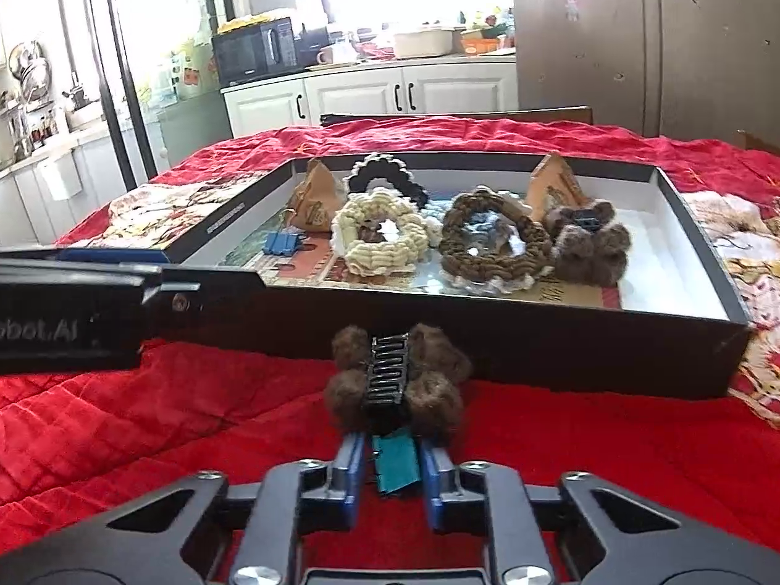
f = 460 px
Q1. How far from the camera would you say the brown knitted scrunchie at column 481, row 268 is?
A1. 23.8 centimetres

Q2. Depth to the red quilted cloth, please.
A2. 18.7 centimetres

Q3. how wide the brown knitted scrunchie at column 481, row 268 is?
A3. 6.3 centimetres

